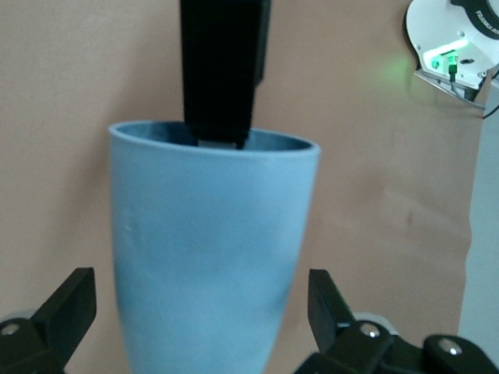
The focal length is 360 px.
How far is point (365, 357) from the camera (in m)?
0.092
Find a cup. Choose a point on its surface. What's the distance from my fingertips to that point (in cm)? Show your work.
Where the fingertips would meet: at (201, 290), depth ≈ 16.4 cm
Cup: at (209, 220), depth ≈ 11.4 cm
Forward = object depth − fingertip depth = 11.4 − 16.4 = -5.0 cm
Right of the fingertips ≈ 0.6 cm
Down from the fingertips ≈ -4.1 cm
Distance = √(forward² + right² + down²) = √((-5.0)² + 0.6² + (-4.1)²) = 6.5 cm
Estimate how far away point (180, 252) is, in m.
0.117
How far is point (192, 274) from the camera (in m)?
0.118
